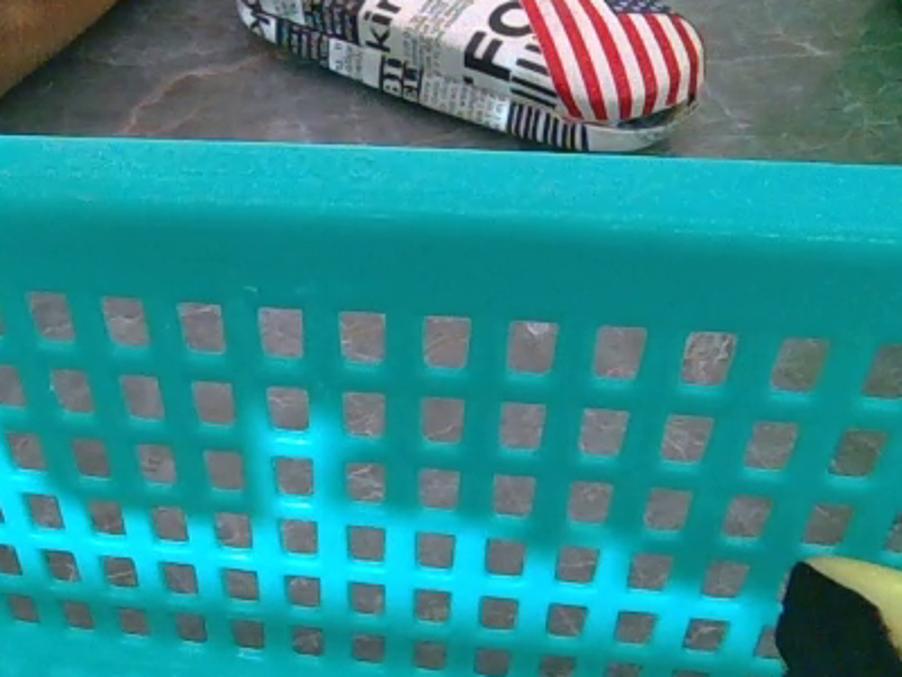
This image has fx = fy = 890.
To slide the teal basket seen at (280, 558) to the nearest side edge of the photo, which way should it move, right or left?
left

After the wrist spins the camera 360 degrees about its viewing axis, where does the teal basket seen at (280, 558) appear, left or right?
left

